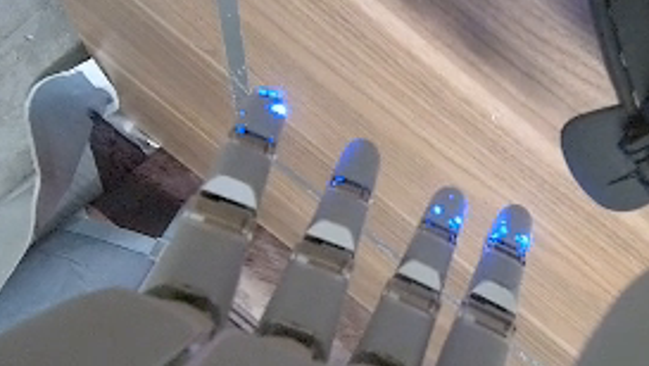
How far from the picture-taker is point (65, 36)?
626 mm

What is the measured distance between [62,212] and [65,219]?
10 mm

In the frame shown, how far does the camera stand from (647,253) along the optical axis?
23.5 cm

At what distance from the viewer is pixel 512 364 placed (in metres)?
0.487

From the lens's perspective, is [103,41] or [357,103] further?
[103,41]

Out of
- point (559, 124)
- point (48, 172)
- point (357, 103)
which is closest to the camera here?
point (559, 124)

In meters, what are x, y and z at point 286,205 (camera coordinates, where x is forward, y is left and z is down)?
(0.592, 0.036, 0.025)

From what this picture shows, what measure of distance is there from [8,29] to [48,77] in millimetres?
76

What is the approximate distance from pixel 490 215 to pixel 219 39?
0.217 m

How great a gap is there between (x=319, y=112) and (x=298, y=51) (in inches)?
1.94

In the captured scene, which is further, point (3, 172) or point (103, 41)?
point (3, 172)

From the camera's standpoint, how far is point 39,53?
0.617 metres

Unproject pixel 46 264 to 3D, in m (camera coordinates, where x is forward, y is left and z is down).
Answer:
(0.662, 0.306, 0.091)

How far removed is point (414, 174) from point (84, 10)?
14.28 inches

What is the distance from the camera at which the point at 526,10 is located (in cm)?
19.1

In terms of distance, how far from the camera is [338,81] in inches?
12.75

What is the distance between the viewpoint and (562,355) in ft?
1.279

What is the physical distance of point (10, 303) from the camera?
636 mm

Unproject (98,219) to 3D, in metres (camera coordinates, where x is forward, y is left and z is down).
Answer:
(0.705, 0.266, 0.046)

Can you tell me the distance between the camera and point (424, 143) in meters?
0.306

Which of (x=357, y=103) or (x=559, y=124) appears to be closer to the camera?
(x=559, y=124)

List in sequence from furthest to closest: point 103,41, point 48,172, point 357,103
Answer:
point 48,172 → point 103,41 → point 357,103

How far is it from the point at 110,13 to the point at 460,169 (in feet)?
1.137
